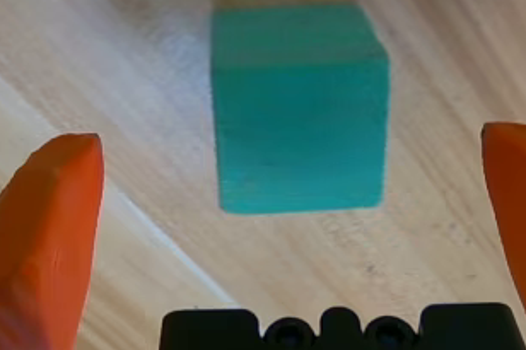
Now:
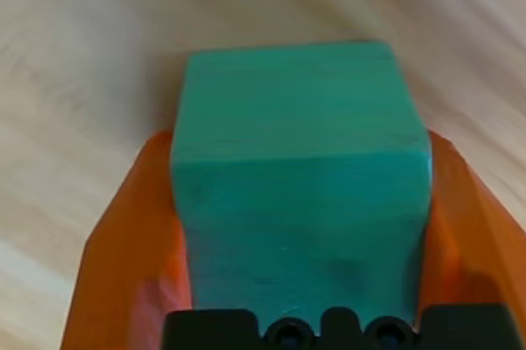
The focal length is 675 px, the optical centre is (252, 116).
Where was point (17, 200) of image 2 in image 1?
[91, 103]
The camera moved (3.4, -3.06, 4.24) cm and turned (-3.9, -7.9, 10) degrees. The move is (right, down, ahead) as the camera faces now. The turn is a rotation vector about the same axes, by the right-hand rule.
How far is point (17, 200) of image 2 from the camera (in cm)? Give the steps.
Match in image 1: (91, 103)
Lens distortion: small
Corrected for the turn = (91, 103) rotated by (3.9, 7.9, -10) degrees = (182, 78)
Shift in x = 182 - 17 = 165 px
Pixels from centre = 182 - 252 = -70 px
Depth = (focal length * move right - pixels from centre * move ahead) / shift = (675 * 3.4 - (-70) * 4.24) / 165 = (2295 - (-296.8)) / 165 = 2591.8 / 165 = 15.7 cm
